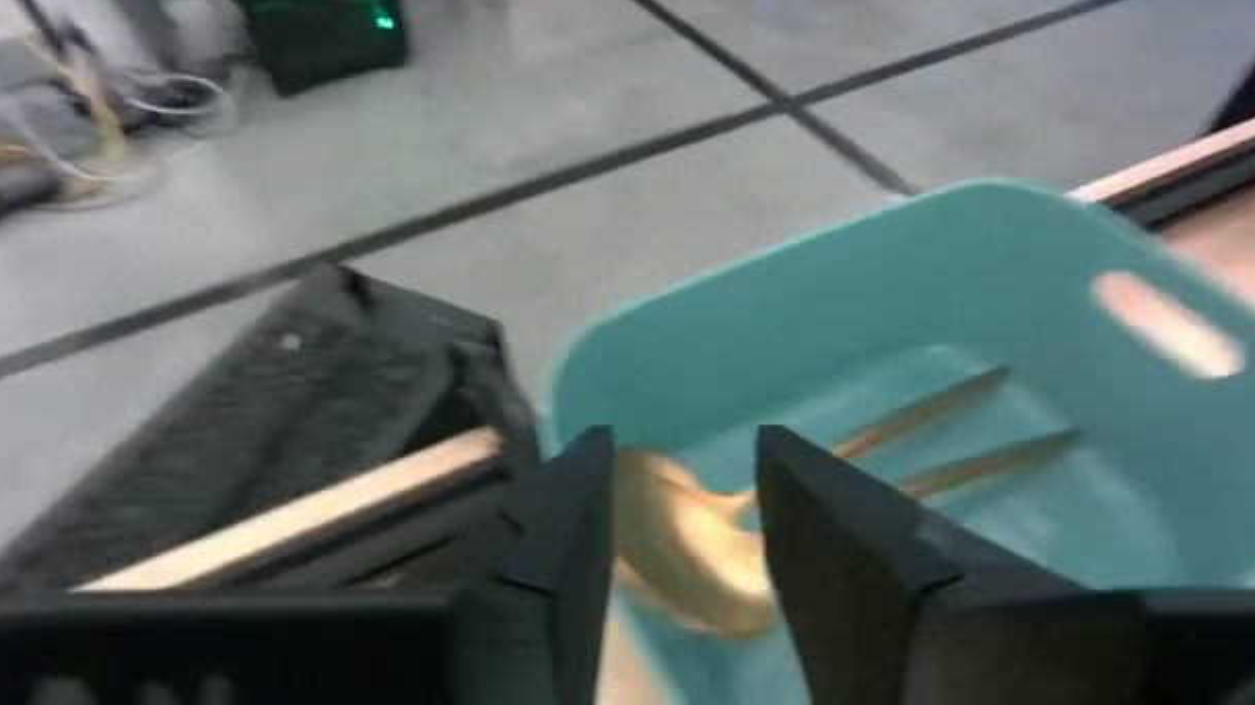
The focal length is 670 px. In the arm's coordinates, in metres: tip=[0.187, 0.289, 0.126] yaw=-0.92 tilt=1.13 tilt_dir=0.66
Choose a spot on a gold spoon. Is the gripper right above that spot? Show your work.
Gold spoon: pixel (685, 551)
Going straight down, the gripper lands at: (677, 571)
Gap right in the picture ≈ 0.002 m
Gap up in the picture ≈ 0.004 m
Picture right, in the arm's axes = (cos(yaw), sin(yaw)) = (cos(-0.92), sin(-0.92)) = (0.606, -0.796)
Picture up, in the arm's axes = (-sin(yaw), cos(yaw)) = (0.796, 0.606)
Move = gap right × picture right + gap up × picture up = 0.002 × (0.606, -0.796) + 0.004 × (0.796, 0.606) = (0.004, 0.001) m
New position = tip + move = (0.187, 0.289) + (0.004, 0.001) = (0.191, 0.290) m
Length of the move = √(0.004² + 0.001²) = 0.004 m
Lined up (within 0.02 m)? 0.004 < 0.02, so yes
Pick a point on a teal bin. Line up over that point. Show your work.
Teal bin: pixel (948, 316)
Going straight down, the gripper lands at: (677, 571)
Gap right in the picture ≈ 0.122 m
Gap up in the picture ≈ 0.139 m
Picture right, in the arm's axes = (cos(yaw), sin(yaw)) = (cos(-0.92), sin(-0.92)) = (0.606, -0.796)
Picture up, in the arm's axes = (-sin(yaw), cos(yaw)) = (0.796, 0.606)
Move = gap right × picture right + gap up × picture up = 0.122 × (0.606, -0.796) + 0.139 × (0.796, 0.606) = (0.185, -0.013) m
New position = tip + move = (0.187, 0.289) + (0.185, -0.013) = (0.372, 0.276) m
Length of the move = √(0.185² + (-0.013)²) = 0.185 m
Lined up before the move (within 0.02 m)? 0.185 ≥ 0.02, so no
